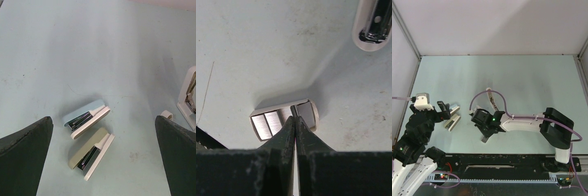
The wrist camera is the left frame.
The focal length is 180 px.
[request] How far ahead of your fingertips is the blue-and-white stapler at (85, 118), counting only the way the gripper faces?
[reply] 0.124 m forward.
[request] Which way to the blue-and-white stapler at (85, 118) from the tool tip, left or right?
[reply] My answer: left.
